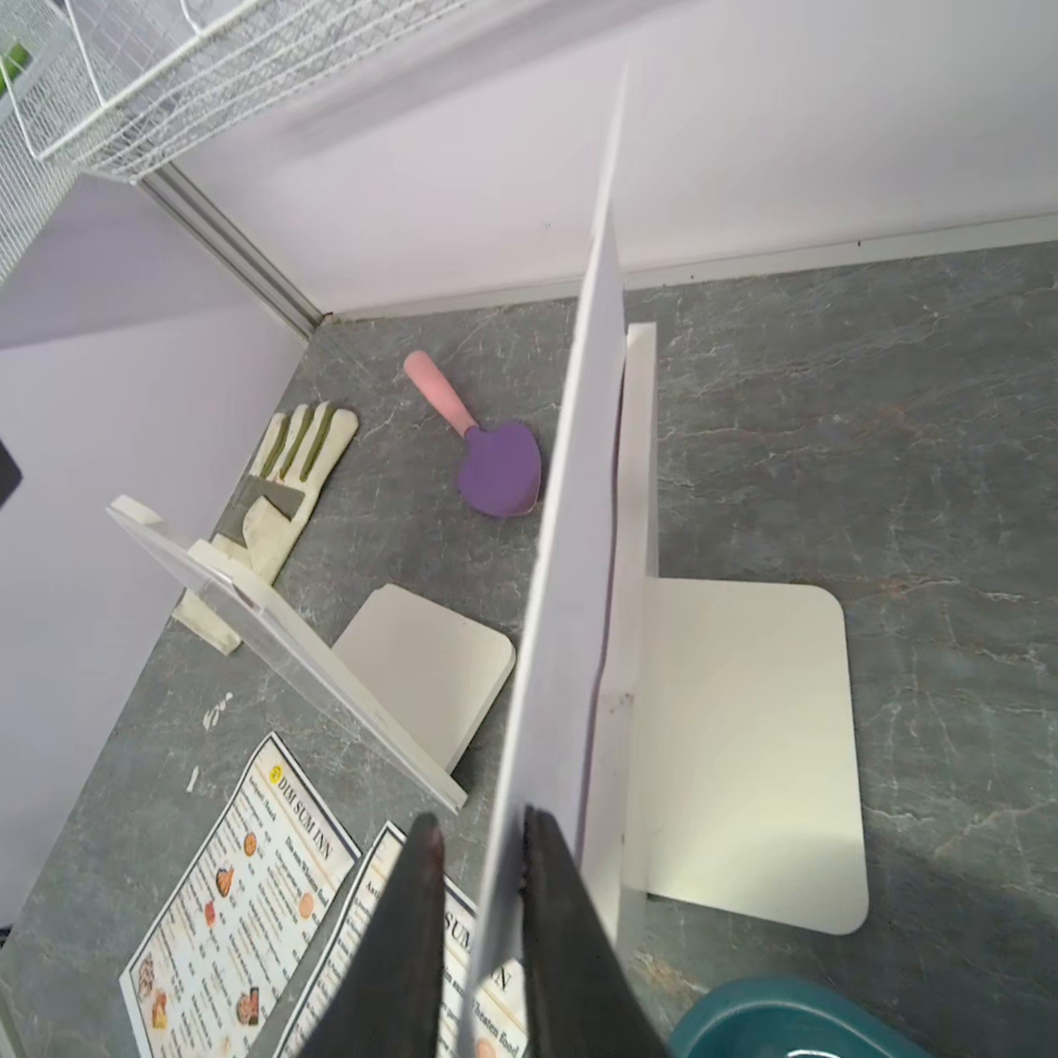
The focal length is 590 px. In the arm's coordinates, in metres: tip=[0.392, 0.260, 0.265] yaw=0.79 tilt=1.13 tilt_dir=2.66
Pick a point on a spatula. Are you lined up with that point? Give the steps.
Spatula: pixel (499, 479)
Where the gripper would land if lowered vertically: (764, 906)
Error right in the picture ~ -0.130 m
Error up in the picture ~ 0.266 m
Picture right, in the arm's axes = (cos(yaw), sin(yaw)) = (cos(0.79), sin(0.79)) = (0.704, 0.710)
Picture up, in the arm's axes = (-sin(yaw), cos(yaw)) = (-0.710, 0.704)
Move = error right * picture right + error up * picture up = -0.130 * (0.704, 0.710) + 0.266 * (-0.710, 0.704) = (-0.280, 0.095) m
New position = tip + move = (0.392, 0.260) + (-0.280, 0.095) = (0.112, 0.355) m
Length of the move = sqrt((-0.280)**2 + 0.095**2) = 0.296 m
Lined up (within 0.02 m)? 0.296 >= 0.02, so no
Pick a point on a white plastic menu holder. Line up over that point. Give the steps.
White plastic menu holder: pixel (240, 597)
Where the gripper would land if lowered vertically: (764, 906)
Error right in the picture ~ -0.147 m
Error up in the picture ~ 0.097 m
Picture right, in the arm's axes = (cos(yaw), sin(yaw)) = (cos(0.79), sin(0.79)) = (0.704, 0.710)
Picture up, in the arm's axes = (-sin(yaw), cos(yaw)) = (-0.710, 0.704)
Move = error right * picture right + error up * picture up = -0.147 * (0.704, 0.710) + 0.097 * (-0.710, 0.704) = (-0.172, -0.036) m
New position = tip + move = (0.392, 0.260) + (-0.172, -0.036) = (0.220, 0.224) m
Length of the move = sqrt((-0.172)**2 + (-0.036)**2) = 0.176 m
Lined up already (within 0.02 m)? 0.176 >= 0.02, so no
